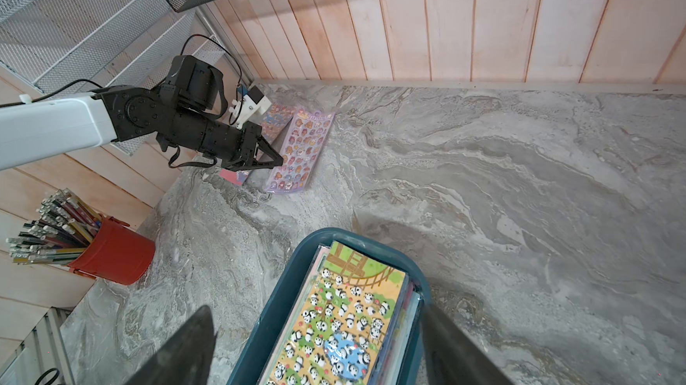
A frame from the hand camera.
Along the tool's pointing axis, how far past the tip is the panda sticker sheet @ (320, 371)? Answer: 9.0 centimeters
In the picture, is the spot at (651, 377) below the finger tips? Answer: yes
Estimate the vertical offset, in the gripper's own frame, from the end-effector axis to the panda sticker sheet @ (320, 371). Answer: 20.0 centimeters down
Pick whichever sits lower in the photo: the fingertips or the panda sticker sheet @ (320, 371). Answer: the panda sticker sheet @ (320, 371)
